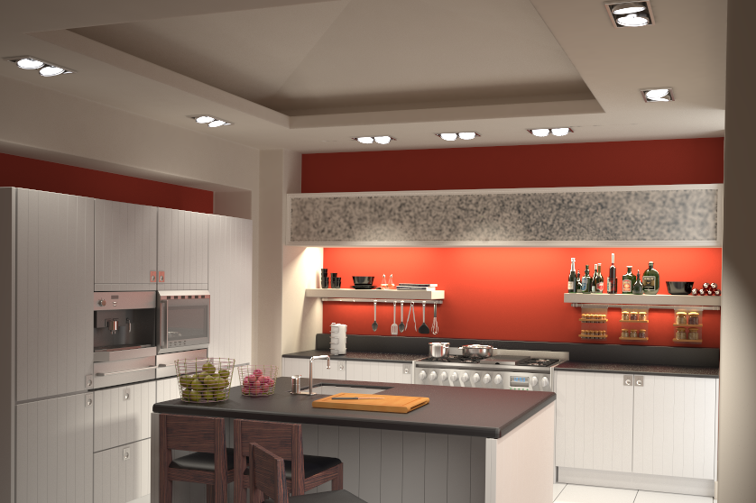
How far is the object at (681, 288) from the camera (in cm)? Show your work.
Endpoints: (667, 287), (693, 288)
True size ≈ 23.6 cm
Size in the image = √((693 - 667)² + (288 - 287)²) = 26 px
Focal length ≈ 800 px
Depth = focal length × true size / size in the image = 800 × 23.6 / 26 = 726.2 cm
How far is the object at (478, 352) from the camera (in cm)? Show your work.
Endpoints: (459, 351), (493, 351)
True size ≈ 32.0 cm
Size in the image = 493 - 459 = 34 px
Depth = focal length × true size / size in the image = 800 × 32.0 / 34 = 752.9 cm
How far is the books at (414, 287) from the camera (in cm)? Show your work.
Endpoints: (396, 287), (436, 287)
True size ≈ 39.8 cm
Size in the image = 436 - 396 = 40 px
Depth = focal length × true size / size in the image = 800 × 39.8 / 40 = 796.0 cm
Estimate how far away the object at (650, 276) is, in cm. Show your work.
Endpoints: (650, 261), (652, 294)
True size ≈ 30.3 cm
Size in the image = √((652 - 650)² + (294 - 261)²) = 33 px
Depth = focal length × true size / size in the image = 800 × 30.3 / 33 = 734.5 cm
